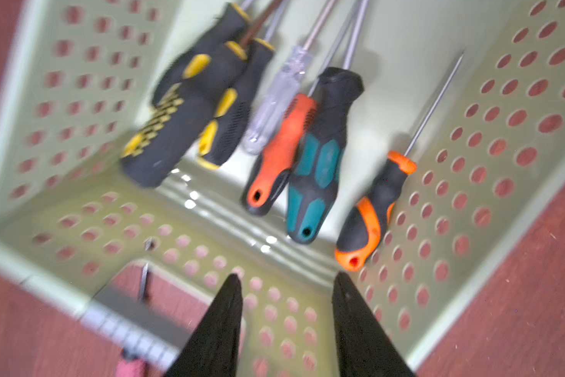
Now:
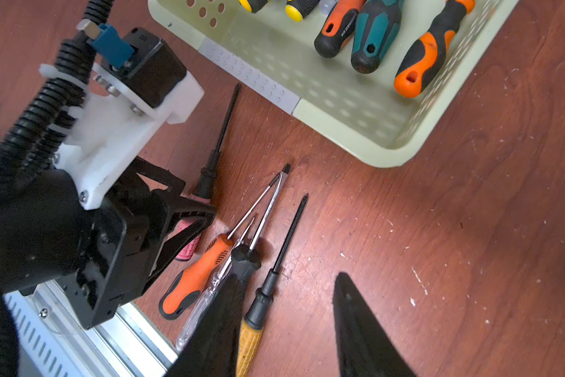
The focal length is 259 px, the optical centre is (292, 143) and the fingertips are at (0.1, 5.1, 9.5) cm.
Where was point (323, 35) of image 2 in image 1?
[250, 203]
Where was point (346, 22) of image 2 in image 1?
[276, 186]
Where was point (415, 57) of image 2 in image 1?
[356, 240]
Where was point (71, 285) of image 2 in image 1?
out of view
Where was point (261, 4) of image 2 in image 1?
[162, 178]
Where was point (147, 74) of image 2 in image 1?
out of view
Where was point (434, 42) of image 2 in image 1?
[377, 225]
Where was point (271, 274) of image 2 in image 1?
out of view
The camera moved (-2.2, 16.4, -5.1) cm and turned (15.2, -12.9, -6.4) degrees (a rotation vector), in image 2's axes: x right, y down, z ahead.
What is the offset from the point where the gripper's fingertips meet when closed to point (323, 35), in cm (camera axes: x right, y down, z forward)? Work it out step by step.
Match in image 1: (250, 203)
Lens distortion: small
With the camera's turn undone = (250, 203) rotated by (-15.2, 12.9, 6.4) degrees = (297, 278)
Parallax in y = 278 − 35 = 243 px
Pixels from centre = 278 − 143 = 135 px
Depth = (focal length × move down − pixels from centre × move ahead) ÷ parallax = (259 × 16.4 − 135 × (-5.1)) ÷ 243 = (4247.6 − (-688.5)) ÷ 243 = 4936.1 ÷ 243 = 20.3 cm
Right of the camera ≈ 2.5 cm
Down from the camera ≈ -7.9 cm
From the fingertips = (right, down, depth) − fingertips = (2.5, -7.9, 20.3) − (0.1, 5.1, 9.5) = (2.4, -13.0, 10.8) cm
Would closing now pinch that exact spot? no
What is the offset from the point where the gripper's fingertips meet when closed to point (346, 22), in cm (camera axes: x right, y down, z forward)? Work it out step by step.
Match in image 1: (276, 186)
Lens distortion: small
With the camera's turn undone = (276, 186) rotated by (-15.2, 12.9, 6.4) degrees = (327, 264)
Parallax in y = 264 − 22 = 242 px
Pixels from centre = 264 − 143 = 121 px
Depth = (focal length × move down − pixels from centre × move ahead) ÷ parallax = (259 × 16.4 − 121 × (-5.1)) ÷ 242 = (4247.6 − (-617.1)) ÷ 242 = 4864.7 ÷ 242 = 20.1 cm
Right of the camera ≈ 4.2 cm
Down from the camera ≈ -8.8 cm
From the fingertips = (right, down, depth) − fingertips = (4.2, -8.8, 20.1) − (0.1, 5.1, 9.5) = (4.1, -13.9, 10.6) cm
Would closing now pinch that exact spot? no
